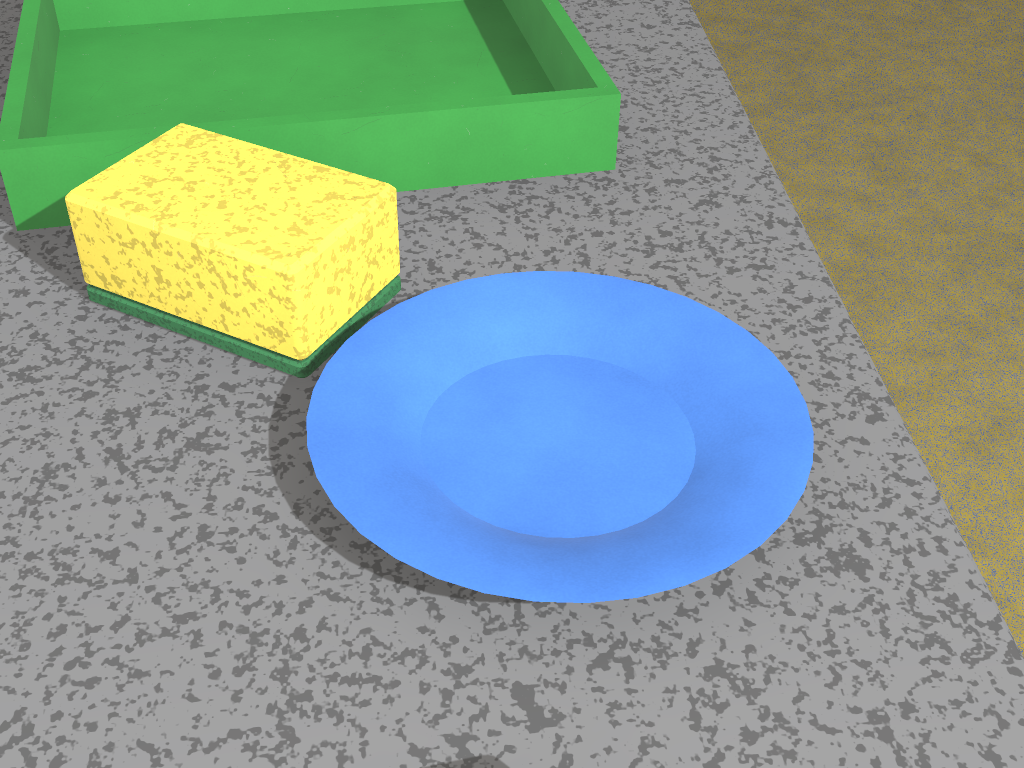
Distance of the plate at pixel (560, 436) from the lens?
Approximately 351 mm.
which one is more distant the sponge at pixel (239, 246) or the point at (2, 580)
The sponge at pixel (239, 246).
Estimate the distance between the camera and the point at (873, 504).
Approximately 337 mm.
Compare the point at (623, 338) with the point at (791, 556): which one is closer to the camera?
The point at (791, 556).
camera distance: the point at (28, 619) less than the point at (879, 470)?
Yes.
